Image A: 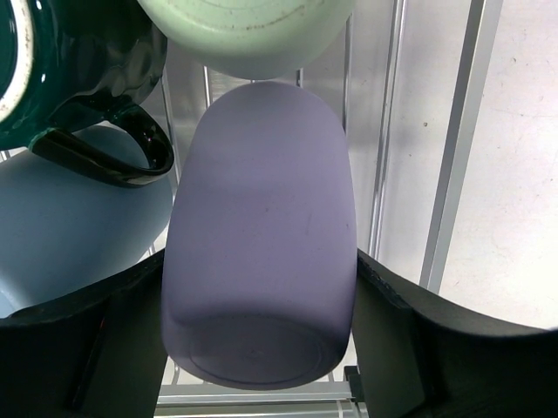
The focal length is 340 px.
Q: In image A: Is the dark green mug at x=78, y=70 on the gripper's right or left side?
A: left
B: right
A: A
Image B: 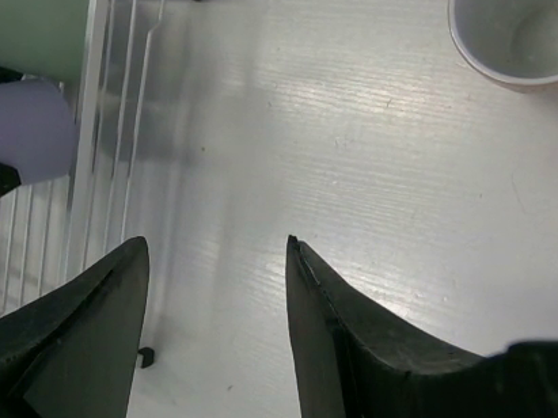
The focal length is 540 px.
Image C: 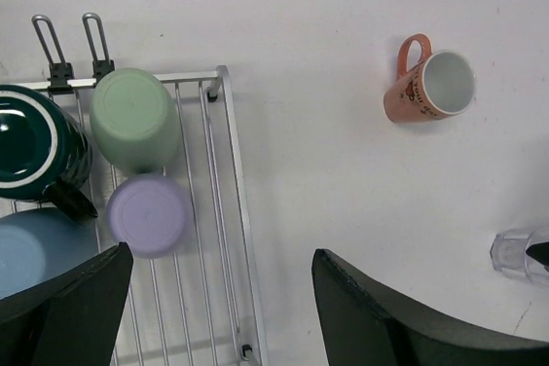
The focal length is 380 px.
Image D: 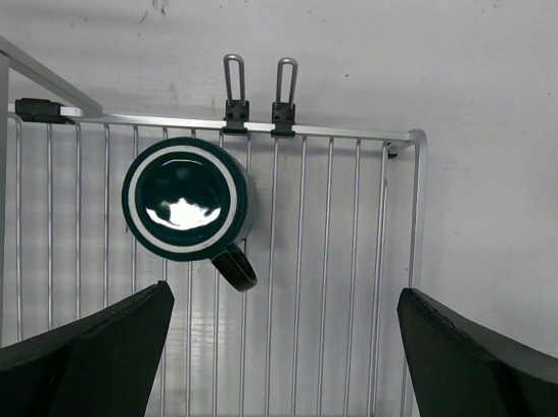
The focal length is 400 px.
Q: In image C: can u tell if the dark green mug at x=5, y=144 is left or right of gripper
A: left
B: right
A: A
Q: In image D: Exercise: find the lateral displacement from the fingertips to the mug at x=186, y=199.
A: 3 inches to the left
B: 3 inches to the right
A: A
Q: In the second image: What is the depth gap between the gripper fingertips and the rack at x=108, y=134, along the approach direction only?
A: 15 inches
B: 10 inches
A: B
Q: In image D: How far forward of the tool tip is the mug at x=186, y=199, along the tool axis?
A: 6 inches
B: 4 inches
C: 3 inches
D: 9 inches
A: B
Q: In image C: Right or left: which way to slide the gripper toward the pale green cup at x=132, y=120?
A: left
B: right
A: A
